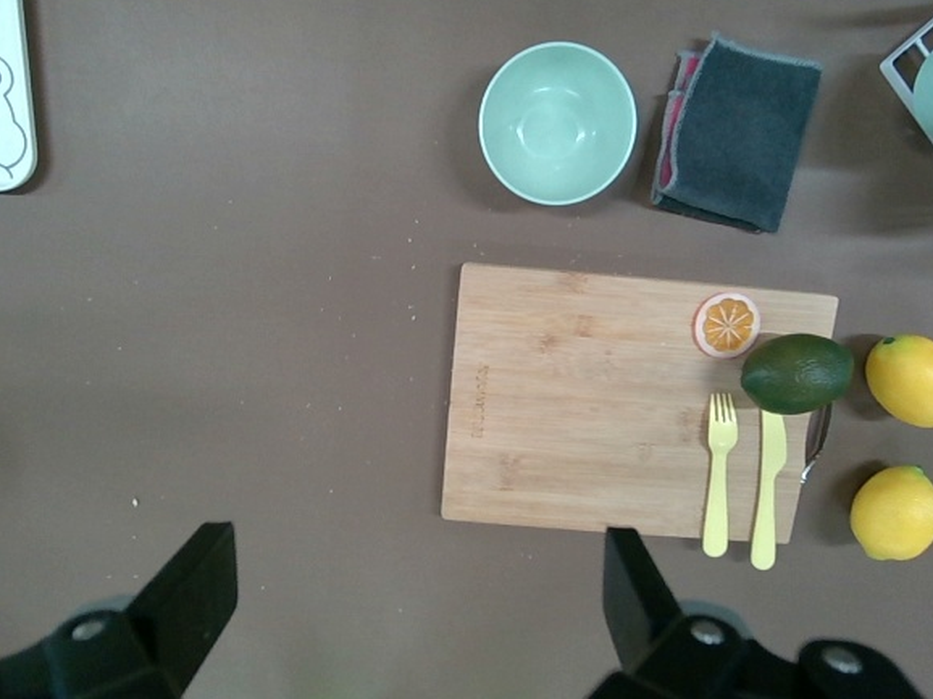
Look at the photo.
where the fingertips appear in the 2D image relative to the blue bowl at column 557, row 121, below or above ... below
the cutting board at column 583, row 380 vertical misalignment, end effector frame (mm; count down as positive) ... 43
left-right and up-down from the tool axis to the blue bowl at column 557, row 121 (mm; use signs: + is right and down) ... (88, -176)
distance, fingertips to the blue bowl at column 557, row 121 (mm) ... 419
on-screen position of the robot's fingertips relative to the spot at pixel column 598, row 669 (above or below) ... above
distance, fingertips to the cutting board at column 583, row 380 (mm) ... 404
